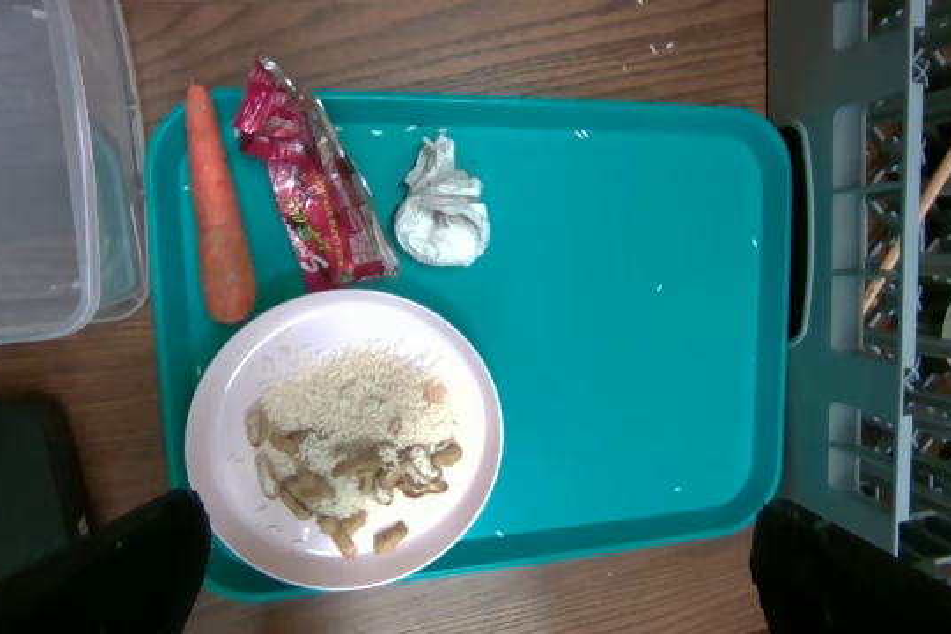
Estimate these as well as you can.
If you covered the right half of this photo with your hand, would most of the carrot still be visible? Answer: Yes
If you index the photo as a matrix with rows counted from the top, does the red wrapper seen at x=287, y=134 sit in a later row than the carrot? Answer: No
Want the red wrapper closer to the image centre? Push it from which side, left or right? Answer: Left
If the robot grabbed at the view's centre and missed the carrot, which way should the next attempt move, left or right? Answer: Left
